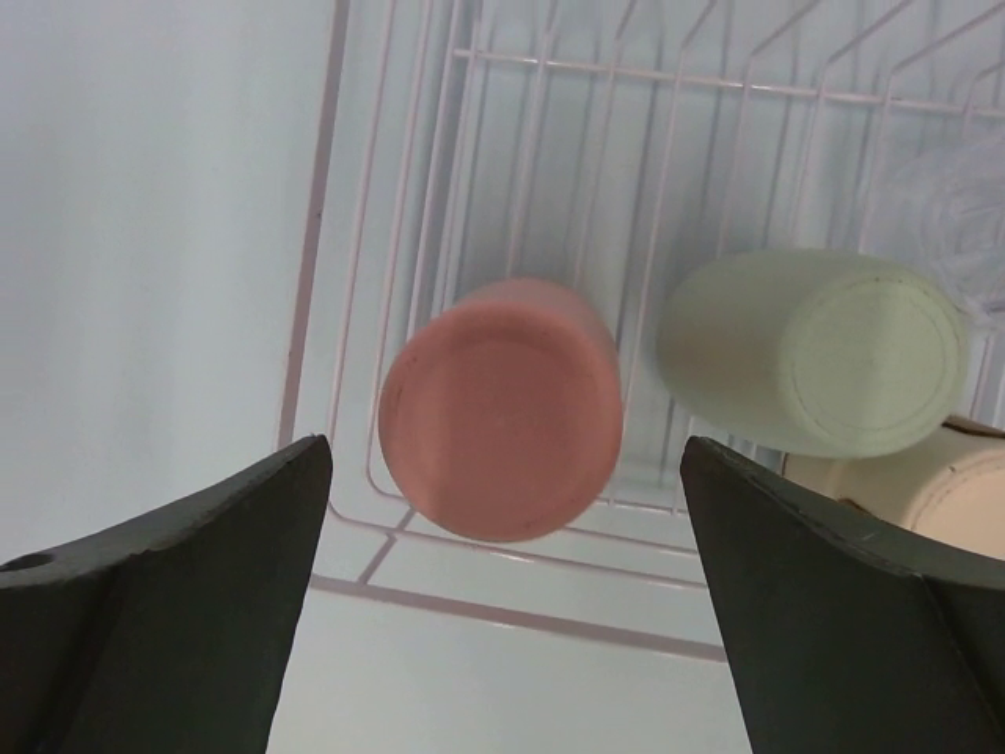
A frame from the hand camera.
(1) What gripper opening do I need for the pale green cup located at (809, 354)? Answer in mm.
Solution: Something like 59 mm.
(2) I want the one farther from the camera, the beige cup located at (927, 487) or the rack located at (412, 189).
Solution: Probably the rack.
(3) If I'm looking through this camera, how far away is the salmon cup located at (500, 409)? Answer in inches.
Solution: Somewhere near 5.9 in.
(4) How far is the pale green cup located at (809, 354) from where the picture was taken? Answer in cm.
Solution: About 16.4 cm.
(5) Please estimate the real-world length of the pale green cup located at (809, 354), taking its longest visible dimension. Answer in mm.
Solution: Approximately 111 mm.
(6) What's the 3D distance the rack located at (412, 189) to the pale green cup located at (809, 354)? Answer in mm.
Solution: It's about 207 mm.
